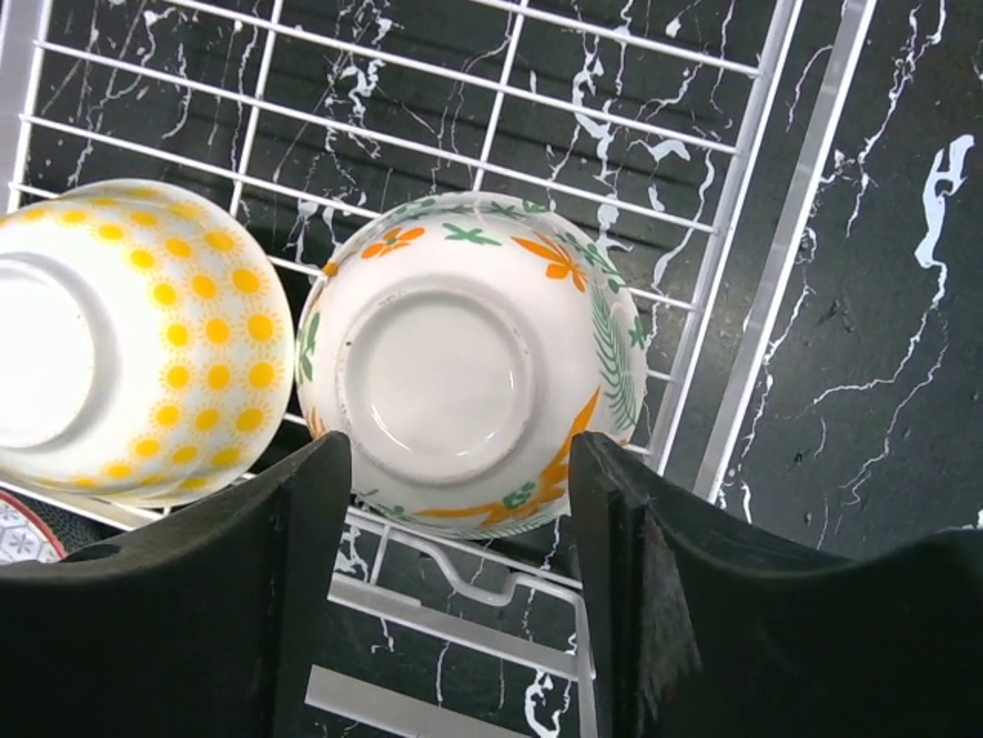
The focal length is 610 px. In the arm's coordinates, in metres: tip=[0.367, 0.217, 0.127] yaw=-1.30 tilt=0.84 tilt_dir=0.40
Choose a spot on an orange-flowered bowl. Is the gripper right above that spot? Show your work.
Orange-flowered bowl: pixel (438, 378)
Spot straight below the gripper: (467, 435)
Offset right in the picture ≈ -0.008 m
Offset up in the picture ≈ 0.015 m
Picture right, in the arm's axes = (cos(yaw), sin(yaw)) = (cos(-1.30), sin(-1.30)) = (0.267, -0.964)
Picture up, in the arm's axes = (-sin(yaw), cos(yaw)) = (0.964, 0.267)
Move = offset right × picture right + offset up × picture up = -0.008 × (0.267, -0.964) + 0.015 × (0.964, 0.267) = (0.012, 0.012) m
New position = tip + move = (0.367, 0.217) + (0.012, 0.012) = (0.379, 0.229) m
Distance to move = √(0.012² + 0.012²) = 0.017 m
Lined up (within 0.02 m)? 0.017 < 0.02, so yes
